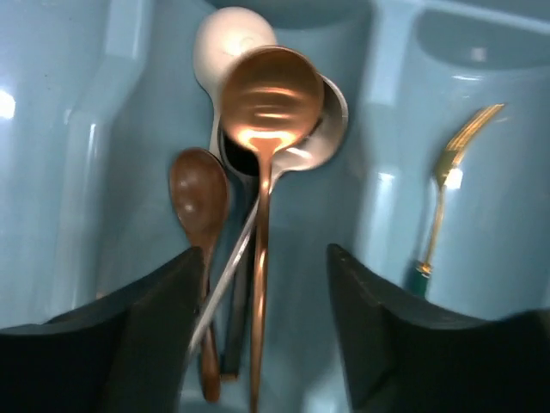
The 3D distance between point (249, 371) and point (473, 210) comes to 6.8 inches.
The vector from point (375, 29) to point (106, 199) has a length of 5.8 inches.
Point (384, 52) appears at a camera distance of 6.4 inches.
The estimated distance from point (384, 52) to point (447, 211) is 4.3 inches.
